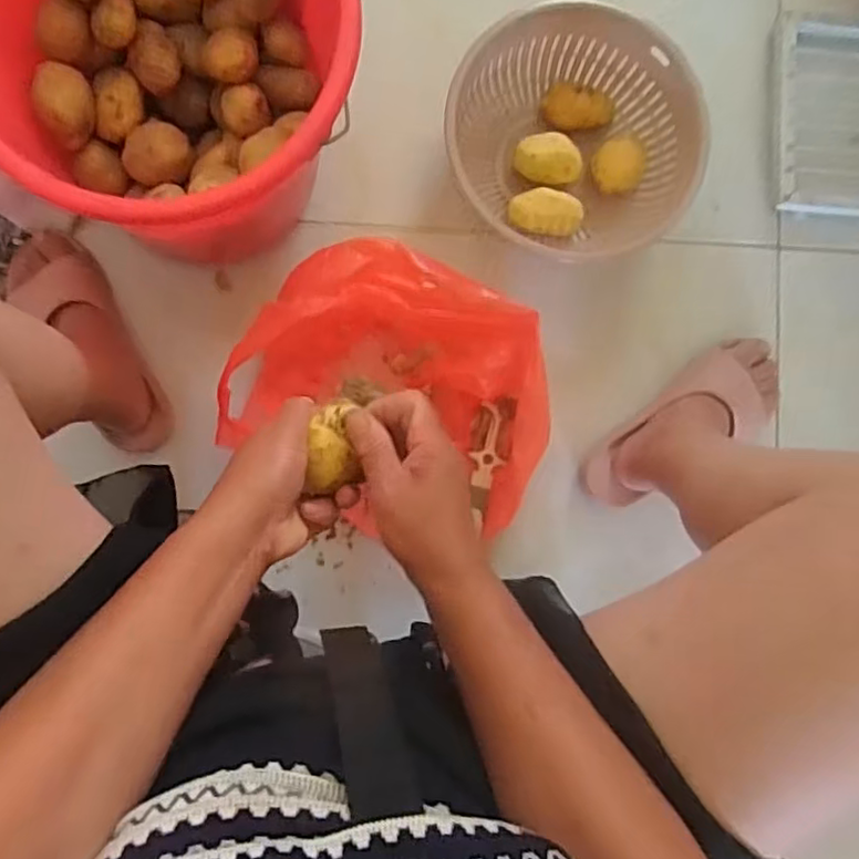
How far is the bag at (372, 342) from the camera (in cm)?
70.5
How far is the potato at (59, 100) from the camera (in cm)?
59.4
